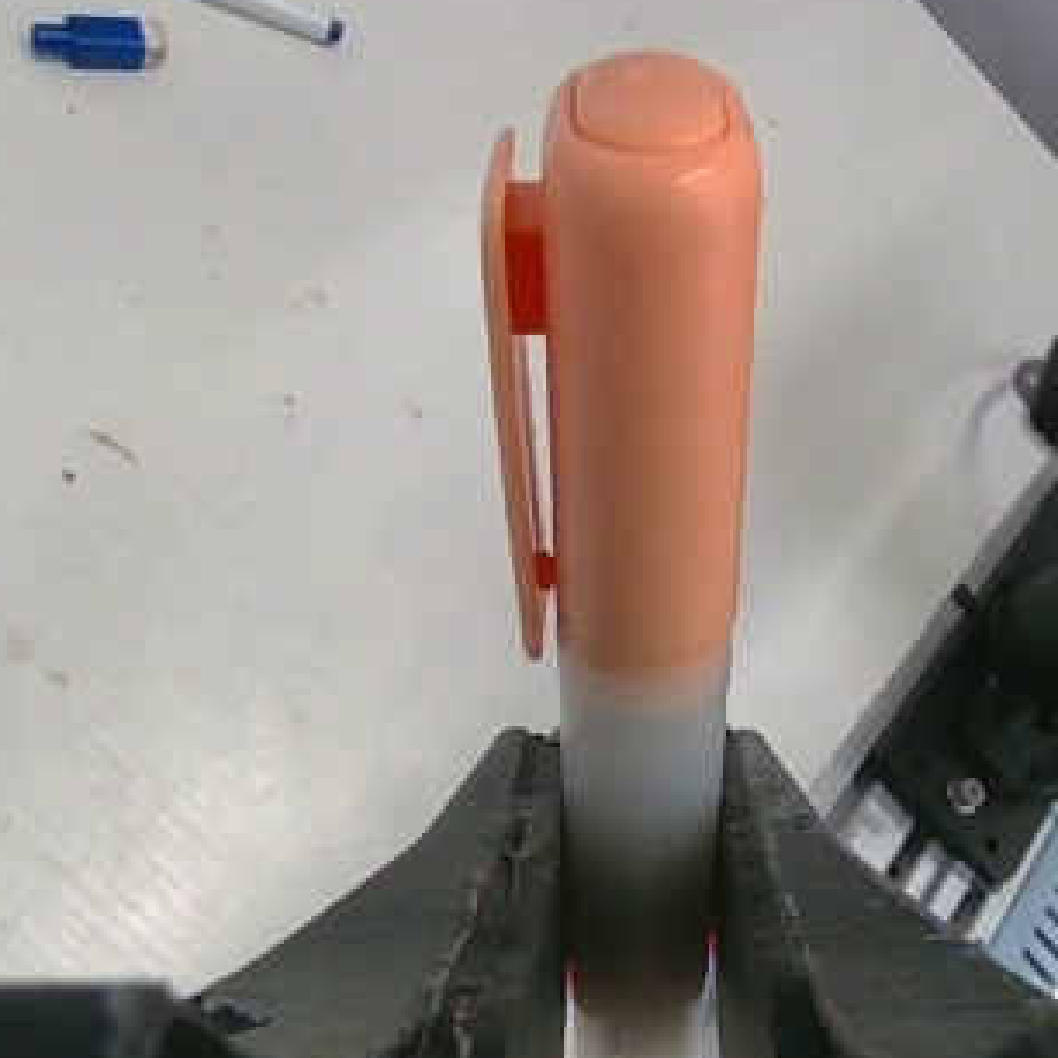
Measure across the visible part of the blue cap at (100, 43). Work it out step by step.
Actual size ≈ 4.1 cm
Edge pixels: (29, 43), (164, 43)
Apparent size = 164 − 29 = 135 px
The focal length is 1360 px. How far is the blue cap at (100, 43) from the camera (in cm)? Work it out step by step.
Distance from the camera = focal length × actual size ÷ apparent size = 1360 × 4.1 ÷ 135 = 41.3 cm
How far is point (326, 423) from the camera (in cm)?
43.0
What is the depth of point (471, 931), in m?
0.089
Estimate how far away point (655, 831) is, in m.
0.117
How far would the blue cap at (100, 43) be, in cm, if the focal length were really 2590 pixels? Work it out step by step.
Distance from the camera = focal length × actual size ÷ apparent size = 2590 × 4.1 ÷ 135 = 78.7 cm
